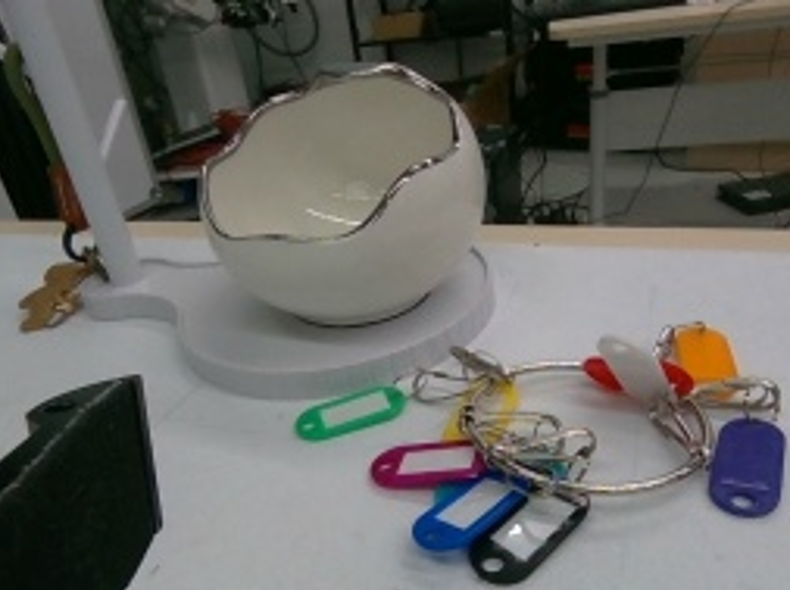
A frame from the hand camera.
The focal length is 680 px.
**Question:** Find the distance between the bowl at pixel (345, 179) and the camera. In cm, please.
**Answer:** about 36.6 cm

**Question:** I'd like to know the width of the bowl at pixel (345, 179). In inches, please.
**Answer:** about 4.9 in

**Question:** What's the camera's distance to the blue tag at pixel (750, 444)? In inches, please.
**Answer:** about 9.2 in

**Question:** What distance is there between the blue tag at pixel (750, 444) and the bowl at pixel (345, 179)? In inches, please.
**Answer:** about 9.4 in

